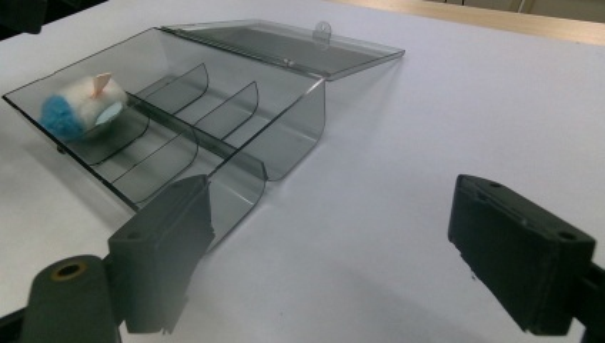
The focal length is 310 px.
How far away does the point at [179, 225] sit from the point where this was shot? 71 millimeters.
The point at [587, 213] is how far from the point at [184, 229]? 193 millimeters.
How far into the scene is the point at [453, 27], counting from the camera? 305 millimeters.
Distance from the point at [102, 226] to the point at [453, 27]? 342 millimeters.
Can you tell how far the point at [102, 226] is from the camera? 179 millimeters.
